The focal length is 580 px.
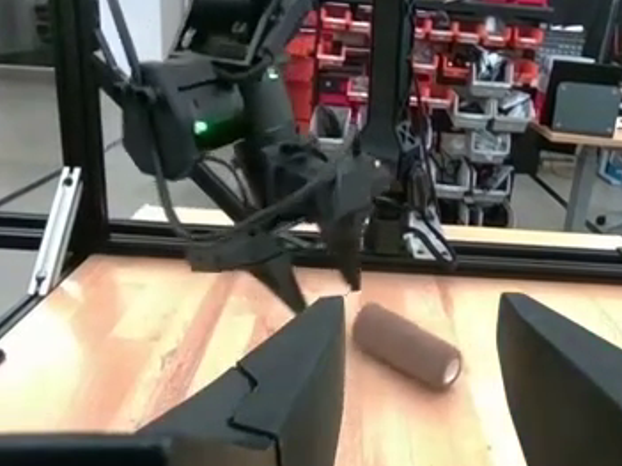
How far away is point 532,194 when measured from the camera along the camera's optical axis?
3.42m

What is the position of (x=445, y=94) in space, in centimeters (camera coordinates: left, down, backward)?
(-52.8, -53.9, -219.6)

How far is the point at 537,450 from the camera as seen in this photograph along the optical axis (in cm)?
8.5

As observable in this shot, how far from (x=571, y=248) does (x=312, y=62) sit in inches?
71.37

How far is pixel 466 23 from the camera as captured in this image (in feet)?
6.79

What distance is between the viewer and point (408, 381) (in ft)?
1.66

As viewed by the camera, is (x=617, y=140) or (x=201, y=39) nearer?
(x=201, y=39)

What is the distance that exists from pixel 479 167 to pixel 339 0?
0.86 m

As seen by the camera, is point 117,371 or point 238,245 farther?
point 117,371

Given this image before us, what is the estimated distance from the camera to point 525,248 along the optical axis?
29.71 inches

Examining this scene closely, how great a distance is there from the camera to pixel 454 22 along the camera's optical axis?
2072 millimetres

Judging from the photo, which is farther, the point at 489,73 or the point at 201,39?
the point at 489,73

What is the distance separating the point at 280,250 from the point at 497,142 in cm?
196.5

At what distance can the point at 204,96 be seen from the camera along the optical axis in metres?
0.38

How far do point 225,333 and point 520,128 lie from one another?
74.31 inches

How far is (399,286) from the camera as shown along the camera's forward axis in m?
0.68

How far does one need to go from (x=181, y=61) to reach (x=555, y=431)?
351mm

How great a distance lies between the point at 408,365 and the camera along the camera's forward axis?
19.83 inches

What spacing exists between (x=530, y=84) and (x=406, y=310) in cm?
187.9

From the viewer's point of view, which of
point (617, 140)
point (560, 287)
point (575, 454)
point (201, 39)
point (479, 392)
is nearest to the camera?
point (575, 454)

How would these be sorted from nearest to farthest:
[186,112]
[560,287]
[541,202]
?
[186,112]
[560,287]
[541,202]

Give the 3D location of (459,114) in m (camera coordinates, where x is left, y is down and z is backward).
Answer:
(-0.575, -0.456, -2.162)

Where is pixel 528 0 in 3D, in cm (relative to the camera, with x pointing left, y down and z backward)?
(-81.1, -86.3, -204.9)
